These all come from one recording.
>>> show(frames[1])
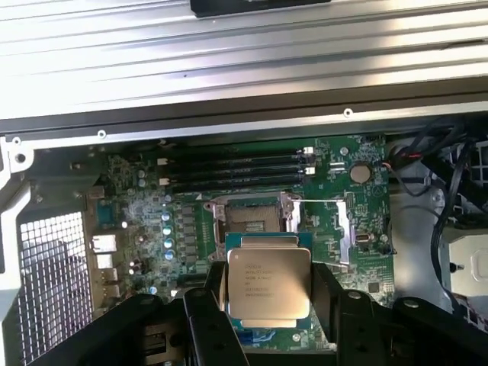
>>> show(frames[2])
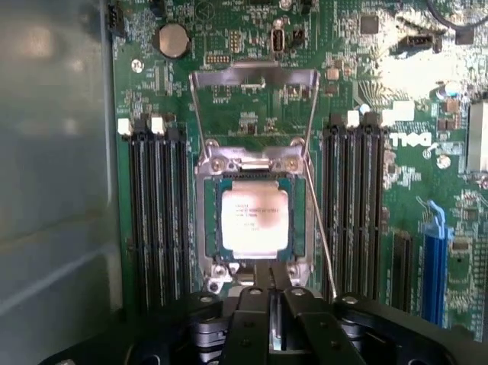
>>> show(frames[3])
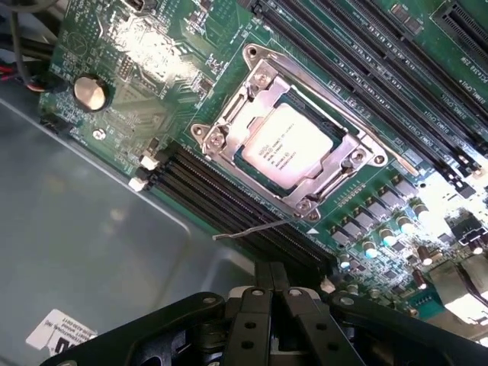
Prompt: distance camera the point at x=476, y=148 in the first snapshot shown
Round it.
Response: Looks like 27 cm.

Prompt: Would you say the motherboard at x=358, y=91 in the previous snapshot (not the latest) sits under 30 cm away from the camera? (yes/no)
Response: yes

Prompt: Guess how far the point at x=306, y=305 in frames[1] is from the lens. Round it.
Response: Looks like 14 cm.

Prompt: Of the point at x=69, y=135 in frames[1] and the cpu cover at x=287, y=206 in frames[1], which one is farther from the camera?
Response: the cpu cover at x=287, y=206 in frames[1]

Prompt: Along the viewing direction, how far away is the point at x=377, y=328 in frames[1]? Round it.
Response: 8 cm or so.

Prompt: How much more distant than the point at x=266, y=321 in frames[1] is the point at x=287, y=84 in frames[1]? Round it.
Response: It's 20 cm deeper.

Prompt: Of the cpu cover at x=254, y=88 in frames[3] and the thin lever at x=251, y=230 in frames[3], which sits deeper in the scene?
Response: Looks like the thin lever.

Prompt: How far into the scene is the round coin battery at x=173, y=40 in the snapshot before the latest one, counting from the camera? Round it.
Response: Maybe 18 cm.

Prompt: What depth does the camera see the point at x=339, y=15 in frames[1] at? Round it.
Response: The point at x=339, y=15 in frames[1] sits about 33 cm away.

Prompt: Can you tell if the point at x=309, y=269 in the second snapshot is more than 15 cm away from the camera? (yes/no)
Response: yes

